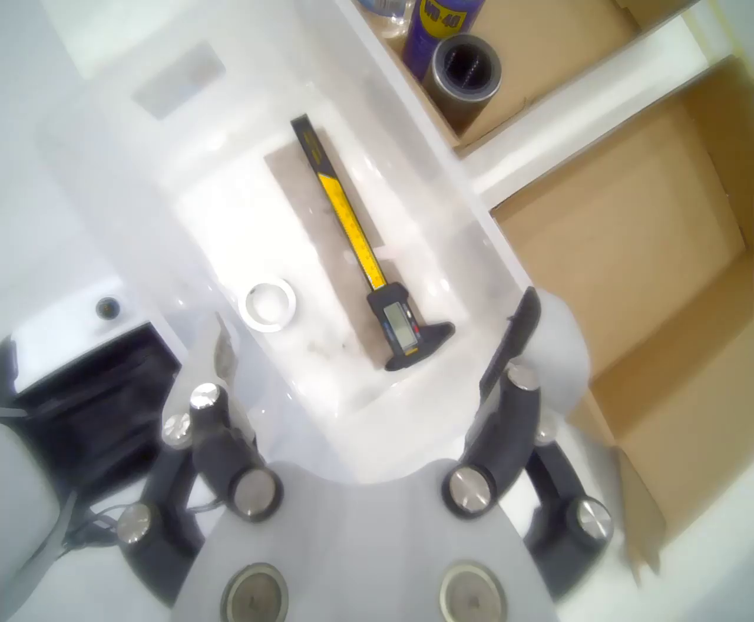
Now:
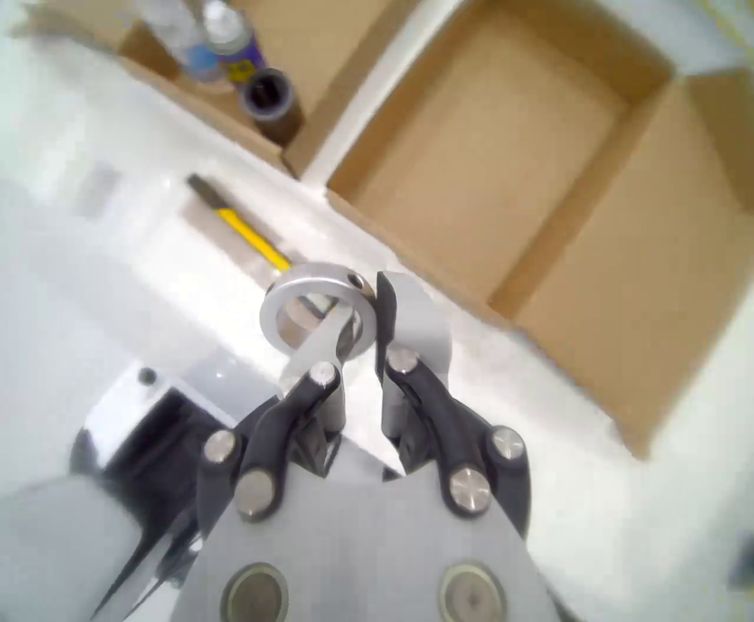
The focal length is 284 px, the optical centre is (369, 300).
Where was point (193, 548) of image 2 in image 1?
[94, 511]
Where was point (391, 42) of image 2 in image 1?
[577, 80]
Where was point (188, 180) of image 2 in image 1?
[295, 122]
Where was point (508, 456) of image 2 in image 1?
on the gripper
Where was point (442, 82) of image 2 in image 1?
[612, 147]
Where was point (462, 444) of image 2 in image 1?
on the gripper
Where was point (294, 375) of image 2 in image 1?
moved
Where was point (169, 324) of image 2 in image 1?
[200, 289]
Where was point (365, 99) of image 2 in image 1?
[531, 125]
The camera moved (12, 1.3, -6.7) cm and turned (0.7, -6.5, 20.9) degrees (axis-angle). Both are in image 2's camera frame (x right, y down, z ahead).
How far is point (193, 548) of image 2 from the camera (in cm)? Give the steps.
In image 1: (94, 511)
Lens distortion: too large to triangulate
Depth ≈ 69.7 cm
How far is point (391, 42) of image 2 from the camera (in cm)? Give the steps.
In image 1: (577, 80)
Lens distortion: too large to triangulate
Depth ≈ 31.1 cm
